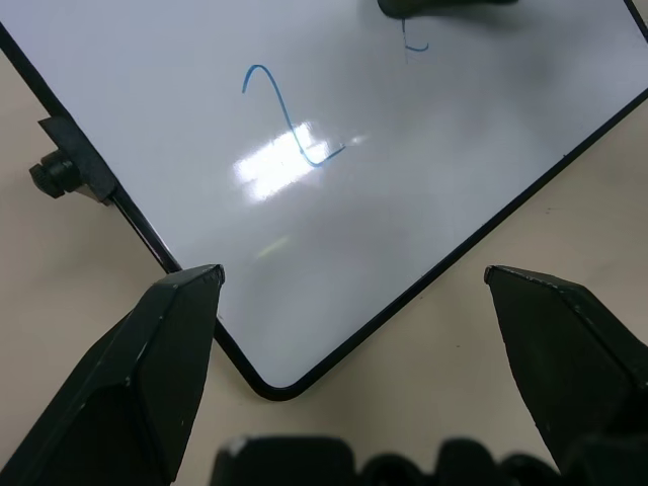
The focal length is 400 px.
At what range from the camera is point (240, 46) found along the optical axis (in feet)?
0.511

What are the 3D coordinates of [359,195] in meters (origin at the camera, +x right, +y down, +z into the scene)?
(0.015, -0.020, 0.163)

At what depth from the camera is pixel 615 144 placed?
8.19 inches

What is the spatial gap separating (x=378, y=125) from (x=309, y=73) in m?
0.035

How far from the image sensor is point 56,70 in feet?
0.451

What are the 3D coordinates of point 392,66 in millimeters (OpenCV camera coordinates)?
(30, -79, 174)

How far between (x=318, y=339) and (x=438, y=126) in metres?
0.107

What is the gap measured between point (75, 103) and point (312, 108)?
0.085 metres

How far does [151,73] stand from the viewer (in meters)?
0.145

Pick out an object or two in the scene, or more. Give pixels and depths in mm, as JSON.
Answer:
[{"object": "smaller blue fragment", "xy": [418, 50], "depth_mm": 179}, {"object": "beige tabletop", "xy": [548, 203], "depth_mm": 191}, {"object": "black side knob", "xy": [57, 173], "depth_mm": 131}]

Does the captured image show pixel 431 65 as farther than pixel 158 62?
Yes

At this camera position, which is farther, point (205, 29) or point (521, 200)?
point (521, 200)

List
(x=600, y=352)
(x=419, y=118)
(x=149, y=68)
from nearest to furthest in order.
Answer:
(x=600, y=352), (x=149, y=68), (x=419, y=118)

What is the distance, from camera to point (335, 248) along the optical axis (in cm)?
15.8

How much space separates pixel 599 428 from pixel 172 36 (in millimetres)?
171

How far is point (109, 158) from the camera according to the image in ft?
0.458

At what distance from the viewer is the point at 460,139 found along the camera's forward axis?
7.10 inches

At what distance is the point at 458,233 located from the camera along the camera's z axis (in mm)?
174
